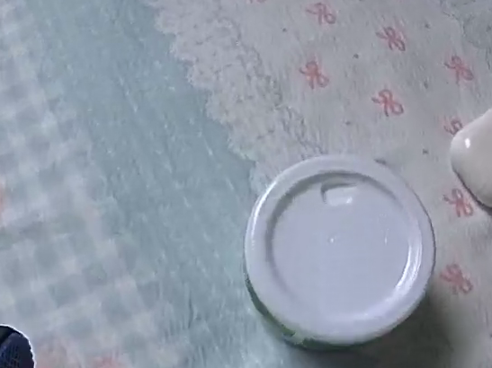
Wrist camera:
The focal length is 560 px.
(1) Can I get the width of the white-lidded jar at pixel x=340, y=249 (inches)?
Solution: ~2.8 inches
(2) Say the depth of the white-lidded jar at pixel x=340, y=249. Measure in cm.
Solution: ~20.2 centimetres
